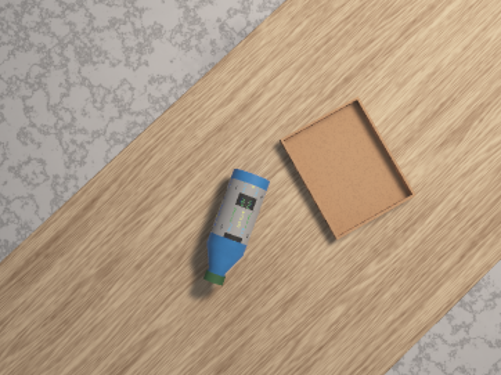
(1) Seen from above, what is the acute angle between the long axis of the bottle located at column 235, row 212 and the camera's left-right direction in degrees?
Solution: 70
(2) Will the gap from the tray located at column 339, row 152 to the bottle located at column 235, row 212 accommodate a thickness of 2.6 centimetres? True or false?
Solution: true
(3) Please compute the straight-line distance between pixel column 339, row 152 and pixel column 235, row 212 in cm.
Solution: 19.1
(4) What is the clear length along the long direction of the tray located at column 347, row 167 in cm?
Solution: 16.6
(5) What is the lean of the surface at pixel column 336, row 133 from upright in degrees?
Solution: 90
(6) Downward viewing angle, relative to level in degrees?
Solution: 86
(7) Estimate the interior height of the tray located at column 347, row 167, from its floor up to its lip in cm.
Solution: 1.3
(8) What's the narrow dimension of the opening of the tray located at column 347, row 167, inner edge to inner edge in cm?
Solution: 12.9
